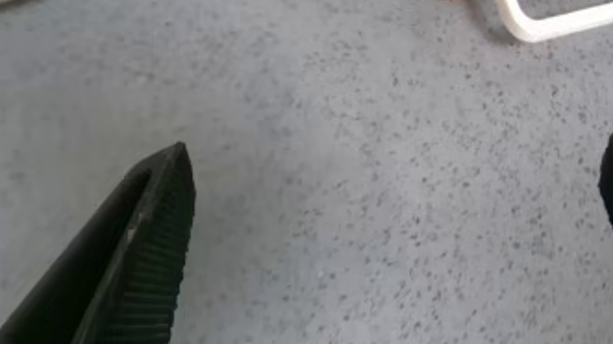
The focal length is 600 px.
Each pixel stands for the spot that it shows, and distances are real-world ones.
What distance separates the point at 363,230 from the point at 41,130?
20.3 centimetres

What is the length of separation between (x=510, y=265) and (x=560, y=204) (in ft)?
0.17

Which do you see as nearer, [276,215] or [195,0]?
[276,215]

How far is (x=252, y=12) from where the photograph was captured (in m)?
0.39

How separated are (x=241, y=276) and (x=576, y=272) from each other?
199mm

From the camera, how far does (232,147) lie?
1.209 ft

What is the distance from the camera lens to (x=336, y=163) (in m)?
0.36

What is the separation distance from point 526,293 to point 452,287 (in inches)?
1.76

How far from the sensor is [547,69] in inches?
15.09

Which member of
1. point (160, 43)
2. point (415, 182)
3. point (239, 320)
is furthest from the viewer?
point (160, 43)

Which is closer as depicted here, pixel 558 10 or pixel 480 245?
pixel 480 245

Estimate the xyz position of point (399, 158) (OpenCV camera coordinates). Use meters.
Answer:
(0.058, -0.008, 0.367)

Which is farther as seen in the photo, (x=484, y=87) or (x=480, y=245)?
(x=484, y=87)

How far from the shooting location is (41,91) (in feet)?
1.24

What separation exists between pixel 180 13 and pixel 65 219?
14.7cm

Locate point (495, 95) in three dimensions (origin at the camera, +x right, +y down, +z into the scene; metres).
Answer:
(0.122, -0.049, 0.378)

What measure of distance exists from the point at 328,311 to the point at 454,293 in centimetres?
7.4

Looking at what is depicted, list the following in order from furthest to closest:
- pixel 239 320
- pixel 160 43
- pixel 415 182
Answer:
pixel 160 43, pixel 415 182, pixel 239 320

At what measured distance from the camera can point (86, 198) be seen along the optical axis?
1.180ft

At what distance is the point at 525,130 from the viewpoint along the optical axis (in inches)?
14.63

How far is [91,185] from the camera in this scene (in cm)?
36.2

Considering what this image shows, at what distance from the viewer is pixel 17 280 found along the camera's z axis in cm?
34.6

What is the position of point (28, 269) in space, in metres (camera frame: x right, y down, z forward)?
(-0.156, 0.055, 0.348)
